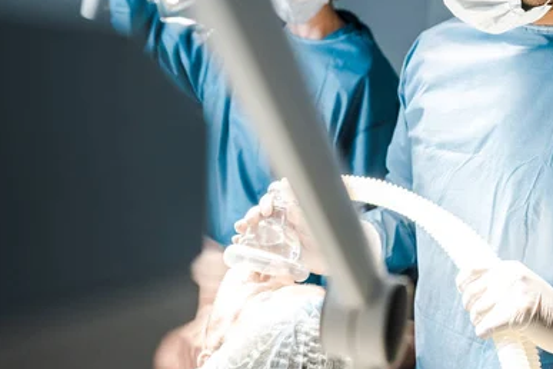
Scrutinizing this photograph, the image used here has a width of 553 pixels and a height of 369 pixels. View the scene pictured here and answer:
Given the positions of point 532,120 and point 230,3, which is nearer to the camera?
point 230,3

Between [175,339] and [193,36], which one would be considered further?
[193,36]

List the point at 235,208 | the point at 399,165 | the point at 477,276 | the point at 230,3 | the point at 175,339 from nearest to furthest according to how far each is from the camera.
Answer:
the point at 230,3, the point at 175,339, the point at 477,276, the point at 399,165, the point at 235,208

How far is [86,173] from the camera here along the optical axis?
0.30 metres

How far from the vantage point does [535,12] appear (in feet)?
4.75

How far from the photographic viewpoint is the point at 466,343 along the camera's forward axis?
149 cm

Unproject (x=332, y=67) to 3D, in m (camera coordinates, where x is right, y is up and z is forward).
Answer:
(0.14, 0.29, 2.10)

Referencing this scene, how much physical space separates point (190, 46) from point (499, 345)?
1321mm

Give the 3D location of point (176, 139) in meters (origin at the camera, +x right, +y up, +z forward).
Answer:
(-0.04, 0.02, 0.32)

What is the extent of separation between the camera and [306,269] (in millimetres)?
1700

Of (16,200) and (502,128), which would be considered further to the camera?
(502,128)

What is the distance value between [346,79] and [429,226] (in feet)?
2.54

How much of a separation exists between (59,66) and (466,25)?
1.48 metres

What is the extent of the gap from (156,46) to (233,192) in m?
0.47

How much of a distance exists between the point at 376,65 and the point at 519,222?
2.61 ft

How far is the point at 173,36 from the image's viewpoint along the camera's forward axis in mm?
2286

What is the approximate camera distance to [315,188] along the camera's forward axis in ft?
1.11

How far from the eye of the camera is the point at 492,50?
1.59 meters

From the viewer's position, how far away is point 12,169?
0.95 ft

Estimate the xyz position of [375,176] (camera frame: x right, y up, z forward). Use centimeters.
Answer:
(24, 2, 202)

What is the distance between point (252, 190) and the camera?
2.17 metres

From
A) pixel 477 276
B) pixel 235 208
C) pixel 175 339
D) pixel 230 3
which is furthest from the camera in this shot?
pixel 235 208

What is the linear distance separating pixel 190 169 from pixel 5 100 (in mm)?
74
